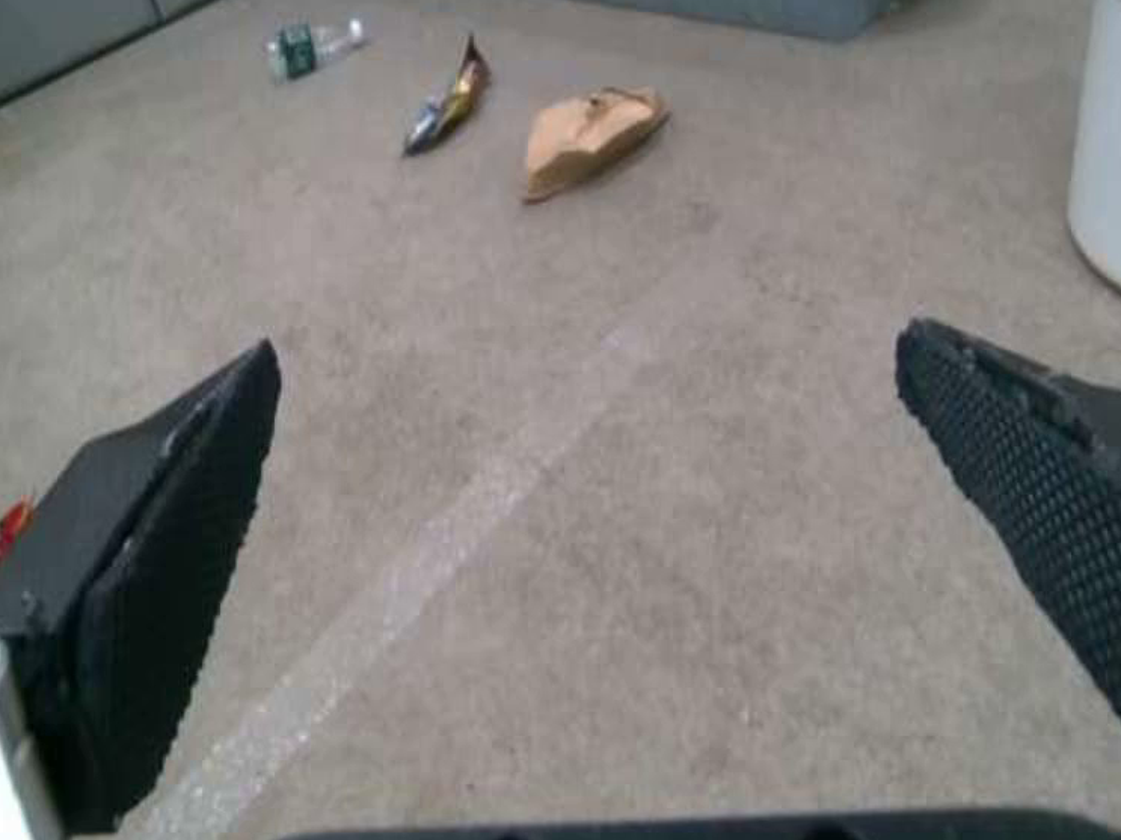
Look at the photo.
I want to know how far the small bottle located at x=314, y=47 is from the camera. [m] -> Looks like 1.243 m.
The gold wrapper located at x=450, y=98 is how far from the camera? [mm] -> It's roughly 939 mm from the lens.
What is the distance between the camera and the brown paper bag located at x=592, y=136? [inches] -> The camera is 31.3 in from the brown paper bag located at x=592, y=136.
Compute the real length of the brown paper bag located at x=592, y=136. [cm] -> I make the brown paper bag located at x=592, y=136 about 17.2 cm.
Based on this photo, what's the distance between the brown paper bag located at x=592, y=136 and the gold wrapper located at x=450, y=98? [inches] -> About 9.0 in.
